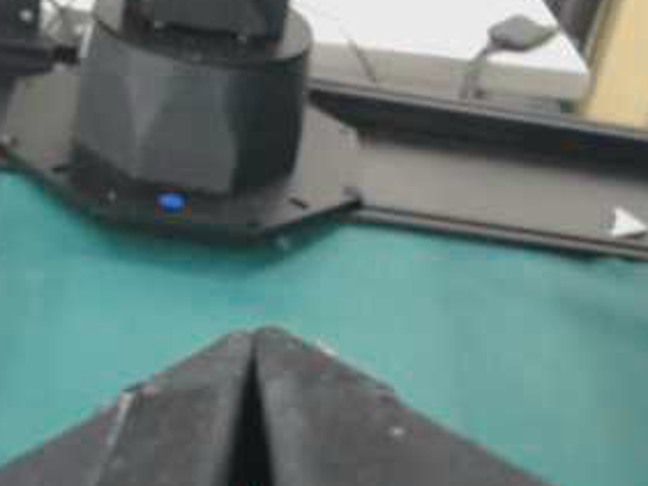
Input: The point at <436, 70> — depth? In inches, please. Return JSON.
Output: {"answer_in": 46.8}
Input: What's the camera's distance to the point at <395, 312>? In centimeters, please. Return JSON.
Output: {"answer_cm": 75.4}
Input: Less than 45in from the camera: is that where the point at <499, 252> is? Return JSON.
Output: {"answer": true}
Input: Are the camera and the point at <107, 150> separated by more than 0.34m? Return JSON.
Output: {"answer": true}
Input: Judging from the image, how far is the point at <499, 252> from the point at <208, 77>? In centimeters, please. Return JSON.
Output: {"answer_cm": 20.6}
